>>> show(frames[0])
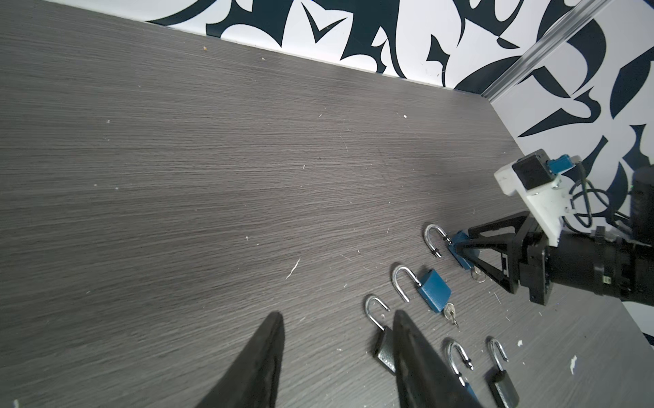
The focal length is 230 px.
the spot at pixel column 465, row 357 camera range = 10.8 inches
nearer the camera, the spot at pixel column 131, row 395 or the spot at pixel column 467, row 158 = the spot at pixel column 131, row 395
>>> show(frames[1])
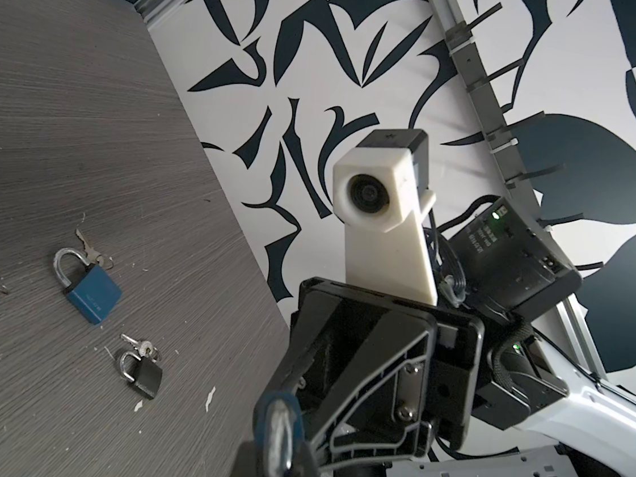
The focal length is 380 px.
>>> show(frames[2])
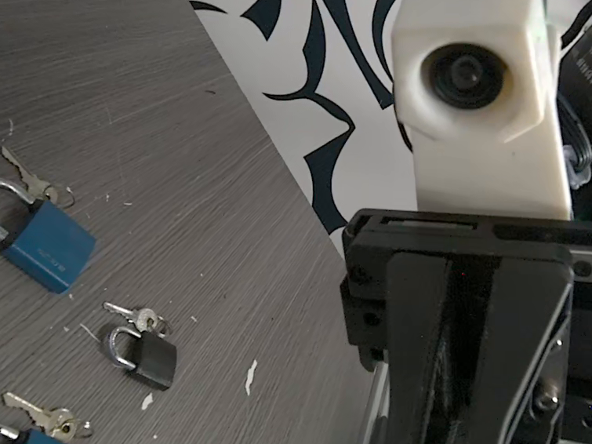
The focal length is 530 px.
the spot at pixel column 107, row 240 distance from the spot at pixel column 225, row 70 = 12.6 inches
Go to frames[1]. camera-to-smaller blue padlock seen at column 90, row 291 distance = 13.1 inches
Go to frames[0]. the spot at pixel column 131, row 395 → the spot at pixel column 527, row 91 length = 37.3 inches
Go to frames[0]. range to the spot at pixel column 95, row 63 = 10.0 inches
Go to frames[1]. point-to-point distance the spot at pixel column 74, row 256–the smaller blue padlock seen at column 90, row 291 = 1.6 inches
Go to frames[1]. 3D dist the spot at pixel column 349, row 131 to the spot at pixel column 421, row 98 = 4.9 inches
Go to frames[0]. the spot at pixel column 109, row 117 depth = 9.3 inches
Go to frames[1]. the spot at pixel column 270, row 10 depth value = 26.5 inches
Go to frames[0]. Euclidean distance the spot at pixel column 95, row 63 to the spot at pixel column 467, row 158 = 23.7 inches
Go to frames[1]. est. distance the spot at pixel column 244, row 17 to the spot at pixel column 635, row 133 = 25.0 inches
